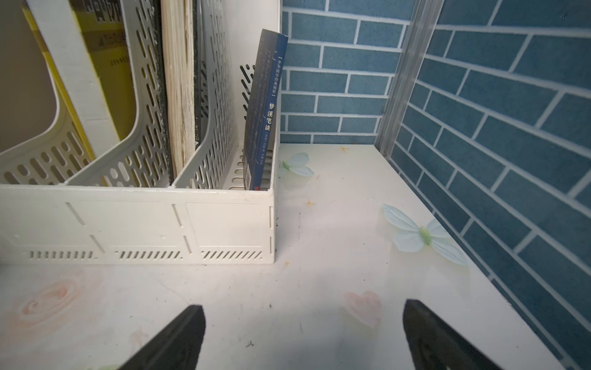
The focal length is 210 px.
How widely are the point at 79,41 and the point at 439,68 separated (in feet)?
1.621

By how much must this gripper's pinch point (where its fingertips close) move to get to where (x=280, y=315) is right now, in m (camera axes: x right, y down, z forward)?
(-0.016, 0.056, 0.096)

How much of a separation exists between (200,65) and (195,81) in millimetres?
21

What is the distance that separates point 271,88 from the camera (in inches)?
7.97

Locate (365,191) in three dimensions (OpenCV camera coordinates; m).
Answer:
(0.117, 0.002, 0.354)

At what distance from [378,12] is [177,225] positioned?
17.95 inches

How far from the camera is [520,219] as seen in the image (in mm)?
261

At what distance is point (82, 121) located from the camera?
21.1 centimetres

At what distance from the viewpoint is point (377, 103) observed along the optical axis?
46.8 cm

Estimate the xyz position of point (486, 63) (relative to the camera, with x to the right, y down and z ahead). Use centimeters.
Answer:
(27.5, -17.2, 30.1)

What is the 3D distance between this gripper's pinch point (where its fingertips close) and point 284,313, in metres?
0.113

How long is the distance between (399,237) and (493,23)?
31.0cm

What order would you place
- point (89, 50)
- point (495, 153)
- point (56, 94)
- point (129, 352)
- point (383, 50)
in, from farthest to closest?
point (383, 50)
point (495, 153)
point (56, 94)
point (89, 50)
point (129, 352)

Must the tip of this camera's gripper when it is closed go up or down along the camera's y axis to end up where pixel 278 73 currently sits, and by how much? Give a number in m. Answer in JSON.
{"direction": "up", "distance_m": 0.155}

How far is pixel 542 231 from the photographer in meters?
0.241

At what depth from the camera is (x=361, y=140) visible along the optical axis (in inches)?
20.23

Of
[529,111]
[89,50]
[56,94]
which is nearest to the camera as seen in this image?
[89,50]

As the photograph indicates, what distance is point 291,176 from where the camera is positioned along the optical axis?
368 mm

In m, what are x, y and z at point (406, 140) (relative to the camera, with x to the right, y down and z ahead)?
(0.242, -0.102, 0.458)

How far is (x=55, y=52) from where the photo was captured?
0.585ft

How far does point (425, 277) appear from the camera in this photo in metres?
0.237

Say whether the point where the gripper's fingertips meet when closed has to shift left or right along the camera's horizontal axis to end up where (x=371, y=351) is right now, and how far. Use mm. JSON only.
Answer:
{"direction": "right", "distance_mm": 62}

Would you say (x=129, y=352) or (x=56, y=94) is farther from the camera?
(x=56, y=94)

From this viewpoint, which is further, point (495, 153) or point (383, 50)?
point (383, 50)

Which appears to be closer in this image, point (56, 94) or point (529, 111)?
point (56, 94)

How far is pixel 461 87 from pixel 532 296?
28.9cm

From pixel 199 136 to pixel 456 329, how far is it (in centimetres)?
31.5
